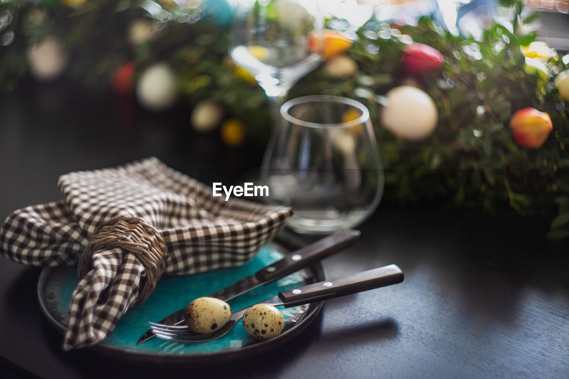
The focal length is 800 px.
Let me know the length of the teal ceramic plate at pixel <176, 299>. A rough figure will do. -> Approximately 19 cm.
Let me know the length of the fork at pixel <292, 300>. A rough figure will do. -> Approximately 18 cm.
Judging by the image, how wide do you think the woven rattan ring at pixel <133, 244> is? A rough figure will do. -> Approximately 5 cm.
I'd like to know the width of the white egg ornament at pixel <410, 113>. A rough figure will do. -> Approximately 5 cm.
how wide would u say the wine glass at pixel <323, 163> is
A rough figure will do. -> Approximately 10 cm.
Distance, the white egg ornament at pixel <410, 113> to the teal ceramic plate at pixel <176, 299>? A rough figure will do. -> Approximately 30 cm.
